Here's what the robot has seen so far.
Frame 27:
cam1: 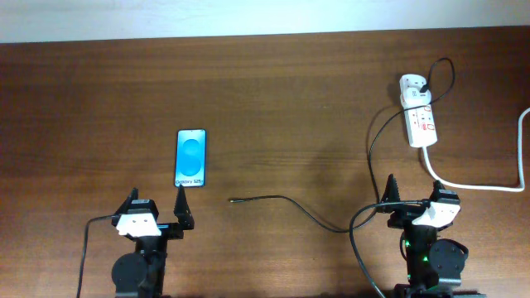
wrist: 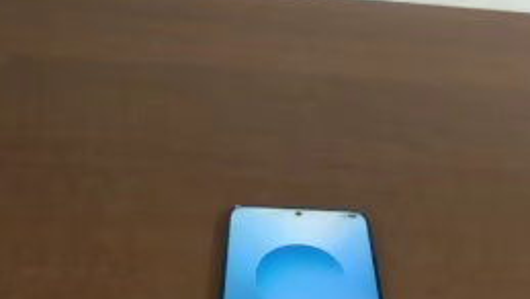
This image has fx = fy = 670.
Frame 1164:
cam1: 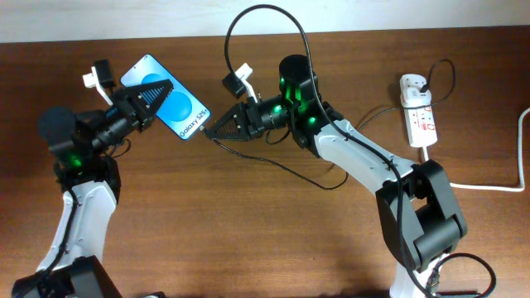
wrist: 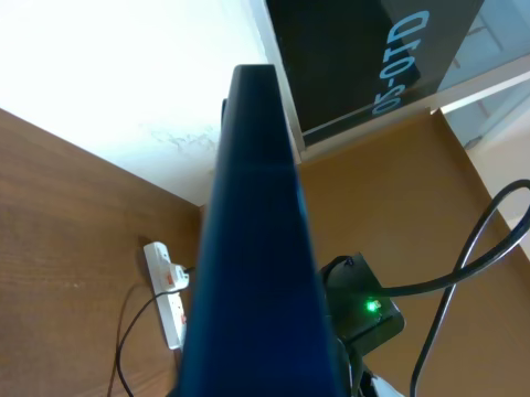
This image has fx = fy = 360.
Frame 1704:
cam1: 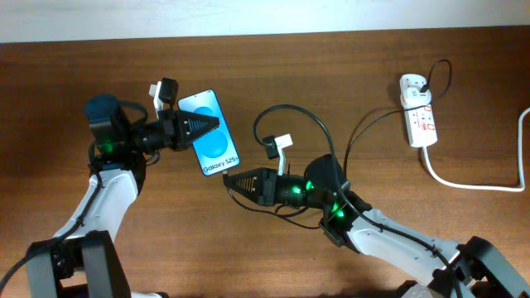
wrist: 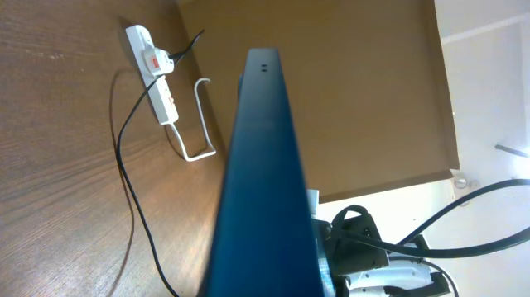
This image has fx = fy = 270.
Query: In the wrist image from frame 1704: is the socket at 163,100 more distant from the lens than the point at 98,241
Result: yes
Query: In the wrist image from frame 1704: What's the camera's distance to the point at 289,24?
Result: 0.903 metres
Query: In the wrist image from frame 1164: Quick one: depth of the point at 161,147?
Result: 0.729 metres
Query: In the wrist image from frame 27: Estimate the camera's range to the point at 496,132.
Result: 0.446 metres
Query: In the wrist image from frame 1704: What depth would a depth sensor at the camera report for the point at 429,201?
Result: 2.848 metres
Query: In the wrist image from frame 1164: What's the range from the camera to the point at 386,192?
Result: 1.051 metres
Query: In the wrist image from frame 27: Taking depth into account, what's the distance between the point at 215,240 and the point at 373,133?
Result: 0.141 metres
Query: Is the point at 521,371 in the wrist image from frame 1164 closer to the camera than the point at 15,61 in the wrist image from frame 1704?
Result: no
